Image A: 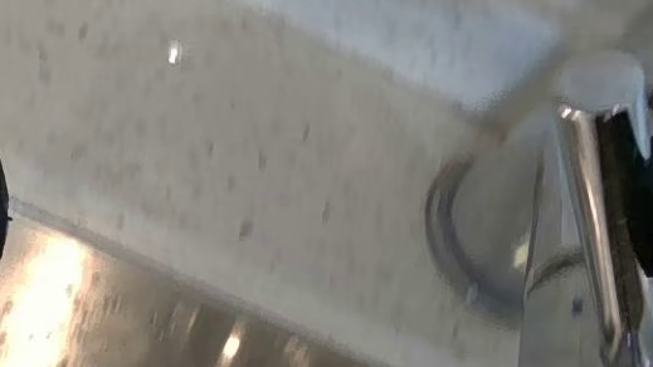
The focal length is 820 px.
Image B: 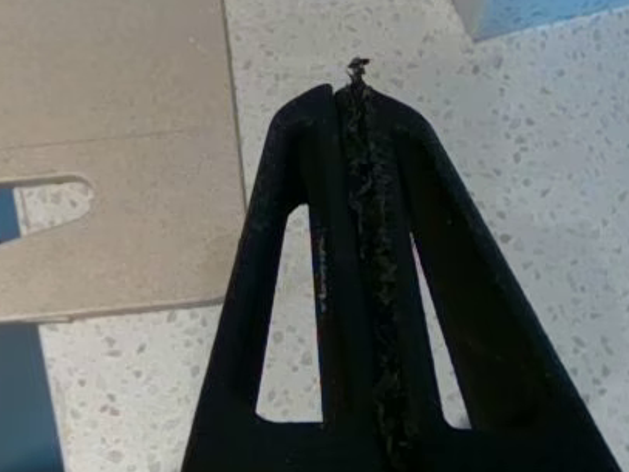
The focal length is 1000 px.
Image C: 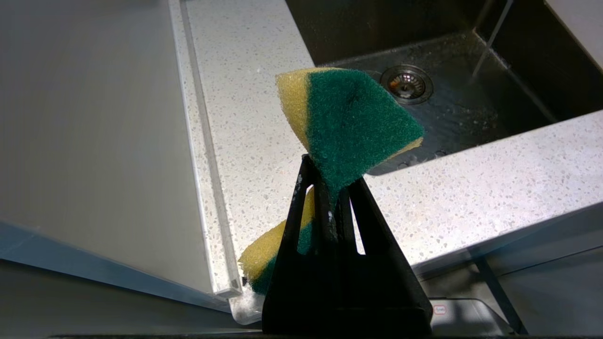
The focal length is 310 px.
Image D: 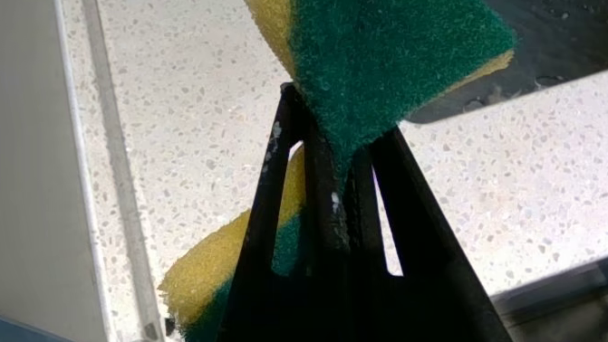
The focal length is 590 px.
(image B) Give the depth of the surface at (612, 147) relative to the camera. ~35.0 centimeters
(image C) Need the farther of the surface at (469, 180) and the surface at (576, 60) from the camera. The surface at (576, 60)
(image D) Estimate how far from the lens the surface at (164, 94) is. ~31.8 centimeters
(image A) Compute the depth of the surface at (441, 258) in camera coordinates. ~21.6 centimeters
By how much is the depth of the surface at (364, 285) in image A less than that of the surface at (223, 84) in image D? 11.5 centimeters
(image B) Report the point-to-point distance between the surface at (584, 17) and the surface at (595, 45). ~1.3 centimeters
